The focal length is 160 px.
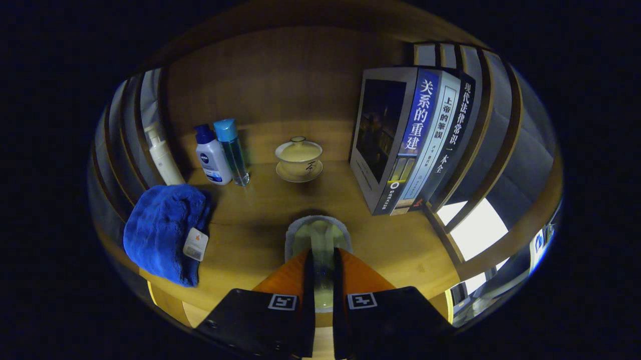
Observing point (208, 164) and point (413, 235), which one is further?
point (208, 164)

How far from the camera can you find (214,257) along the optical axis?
0.172m

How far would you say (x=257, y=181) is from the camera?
31.6 centimetres

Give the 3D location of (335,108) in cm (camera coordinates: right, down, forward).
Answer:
(2.2, -17.9, 29.2)

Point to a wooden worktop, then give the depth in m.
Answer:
(250,235), 0.213 m

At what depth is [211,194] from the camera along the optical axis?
0.762 feet

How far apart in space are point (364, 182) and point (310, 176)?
0.100m

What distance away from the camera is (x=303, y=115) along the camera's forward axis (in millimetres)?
298

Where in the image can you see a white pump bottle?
(163, 155)

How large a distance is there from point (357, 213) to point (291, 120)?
9.44 inches

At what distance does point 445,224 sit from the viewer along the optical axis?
20.7 centimetres

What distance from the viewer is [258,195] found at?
0.928ft

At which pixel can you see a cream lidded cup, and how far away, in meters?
[299, 156], 0.270 meters

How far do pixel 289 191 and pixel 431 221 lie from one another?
26.4 centimetres

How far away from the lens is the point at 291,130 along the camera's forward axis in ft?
1.050

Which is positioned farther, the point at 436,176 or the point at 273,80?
the point at 273,80

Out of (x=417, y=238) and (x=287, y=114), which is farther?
(x=287, y=114)

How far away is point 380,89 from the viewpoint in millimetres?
178

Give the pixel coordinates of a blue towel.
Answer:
(163, 232)

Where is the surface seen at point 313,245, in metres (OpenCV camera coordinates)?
(-0.010, 0.059, 0.134)

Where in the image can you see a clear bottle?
[233, 150]

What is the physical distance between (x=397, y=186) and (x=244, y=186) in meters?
0.275
